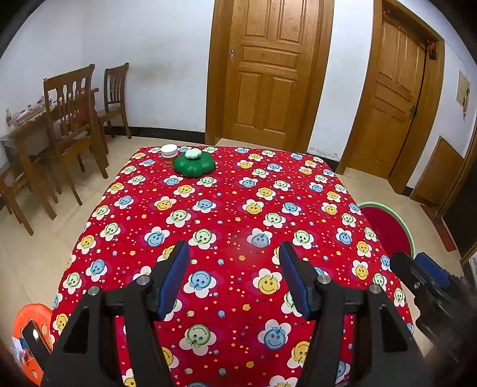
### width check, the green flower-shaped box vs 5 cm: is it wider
Yes.

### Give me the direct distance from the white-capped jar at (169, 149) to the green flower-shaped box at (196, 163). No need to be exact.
8 cm.

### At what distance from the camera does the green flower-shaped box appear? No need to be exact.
39 cm.

